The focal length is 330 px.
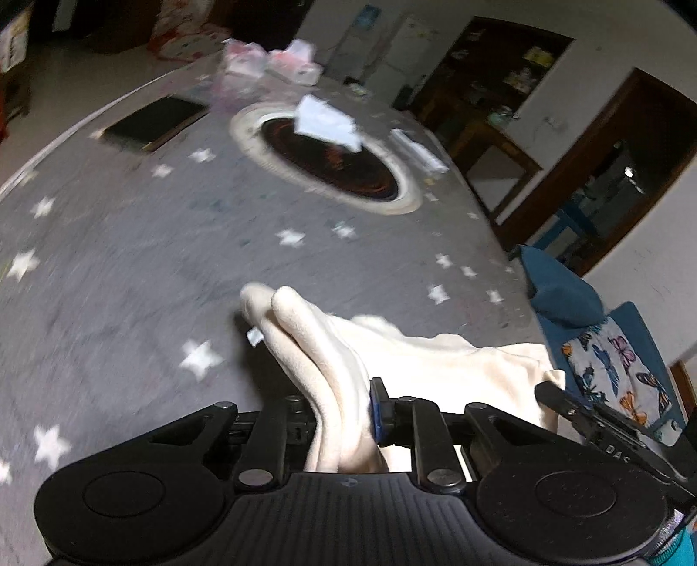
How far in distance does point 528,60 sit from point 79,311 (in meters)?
3.79

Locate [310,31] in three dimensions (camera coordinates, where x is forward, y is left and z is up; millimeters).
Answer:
(3207, 544, 3775)

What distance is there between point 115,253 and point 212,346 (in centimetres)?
10.4

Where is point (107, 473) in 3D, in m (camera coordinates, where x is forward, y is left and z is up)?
(0.046, 0.051, -0.035)

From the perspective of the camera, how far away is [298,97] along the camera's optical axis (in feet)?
1.85

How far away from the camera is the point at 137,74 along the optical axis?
5.442 ft

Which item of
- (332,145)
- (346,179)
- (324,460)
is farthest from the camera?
(332,145)

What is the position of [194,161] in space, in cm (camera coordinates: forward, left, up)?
(28.4, 16.2, 15.1)

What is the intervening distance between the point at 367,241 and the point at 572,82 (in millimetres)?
2894

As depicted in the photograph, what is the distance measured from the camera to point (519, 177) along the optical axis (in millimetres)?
2232

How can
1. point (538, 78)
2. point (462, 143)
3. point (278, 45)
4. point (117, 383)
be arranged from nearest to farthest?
1. point (117, 383)
2. point (462, 143)
3. point (538, 78)
4. point (278, 45)

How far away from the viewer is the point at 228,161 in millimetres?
311

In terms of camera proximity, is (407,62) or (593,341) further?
(407,62)

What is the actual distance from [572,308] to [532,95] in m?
2.25

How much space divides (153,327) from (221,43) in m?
3.40

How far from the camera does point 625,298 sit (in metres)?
1.34

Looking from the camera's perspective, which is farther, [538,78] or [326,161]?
[538,78]

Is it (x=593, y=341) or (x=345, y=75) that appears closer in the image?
(x=593, y=341)

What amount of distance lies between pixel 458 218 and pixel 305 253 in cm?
34.4

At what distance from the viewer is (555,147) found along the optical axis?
1.92m

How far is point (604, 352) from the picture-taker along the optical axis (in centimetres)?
112.3

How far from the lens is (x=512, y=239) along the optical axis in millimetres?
2414

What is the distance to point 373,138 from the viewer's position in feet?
1.92
